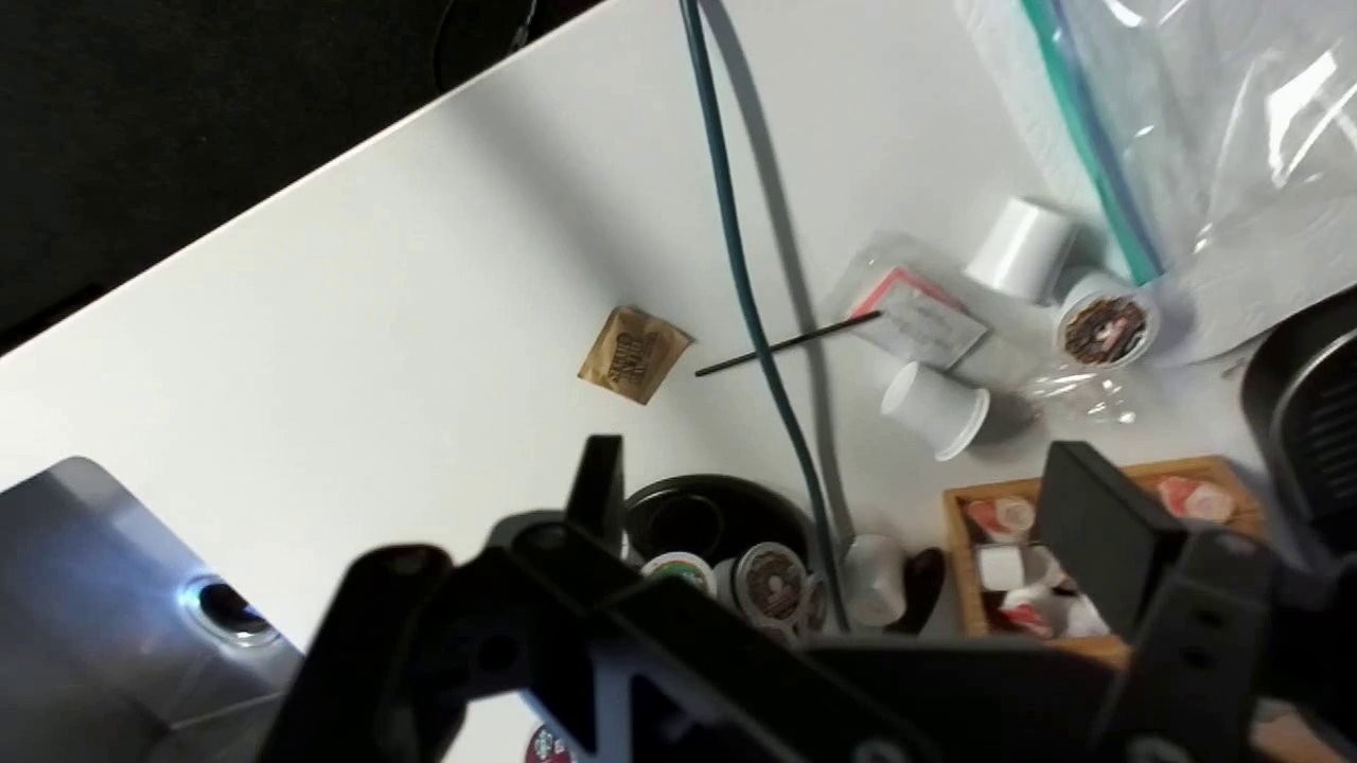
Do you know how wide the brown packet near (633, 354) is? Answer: approximately 0.049 meters
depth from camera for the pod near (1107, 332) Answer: approximately 0.400 meters
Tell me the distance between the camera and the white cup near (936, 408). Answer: approximately 0.436 meters
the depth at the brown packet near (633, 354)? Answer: approximately 0.482 meters
